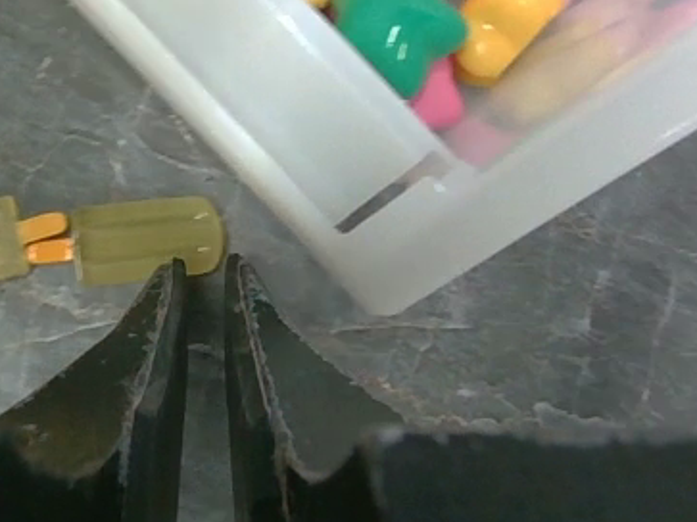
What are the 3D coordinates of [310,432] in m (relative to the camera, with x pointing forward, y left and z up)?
(0.077, 0.004, -0.015)

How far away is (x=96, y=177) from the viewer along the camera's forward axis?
0.150m

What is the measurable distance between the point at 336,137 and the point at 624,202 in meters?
0.080

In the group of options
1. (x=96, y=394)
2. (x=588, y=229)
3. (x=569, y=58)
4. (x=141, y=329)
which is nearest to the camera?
(x=96, y=394)

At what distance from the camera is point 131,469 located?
0.232 ft

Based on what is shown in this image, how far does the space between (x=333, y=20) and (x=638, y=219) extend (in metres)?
0.077

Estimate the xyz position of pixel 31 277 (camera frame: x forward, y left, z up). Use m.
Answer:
(0.146, 0.058, -0.003)

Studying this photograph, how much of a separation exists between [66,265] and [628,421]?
0.113 metres

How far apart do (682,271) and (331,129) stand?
0.306ft

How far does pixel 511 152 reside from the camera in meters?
0.111

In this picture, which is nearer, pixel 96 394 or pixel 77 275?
pixel 96 394

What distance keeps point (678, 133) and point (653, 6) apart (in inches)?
0.92

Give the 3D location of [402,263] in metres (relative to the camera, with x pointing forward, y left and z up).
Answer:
(0.126, -0.007, 0.000)

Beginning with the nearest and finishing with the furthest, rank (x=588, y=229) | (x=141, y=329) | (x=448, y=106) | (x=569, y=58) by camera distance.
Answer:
(x=141, y=329) → (x=569, y=58) → (x=448, y=106) → (x=588, y=229)

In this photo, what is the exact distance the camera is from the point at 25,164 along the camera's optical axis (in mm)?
146

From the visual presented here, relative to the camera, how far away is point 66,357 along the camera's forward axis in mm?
147

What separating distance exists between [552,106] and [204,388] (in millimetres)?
80

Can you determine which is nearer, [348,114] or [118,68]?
[348,114]

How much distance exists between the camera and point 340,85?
119 millimetres

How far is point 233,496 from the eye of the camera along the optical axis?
149 millimetres

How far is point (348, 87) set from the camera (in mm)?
118

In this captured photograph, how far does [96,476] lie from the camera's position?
5.4 cm

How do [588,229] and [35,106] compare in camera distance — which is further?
[588,229]
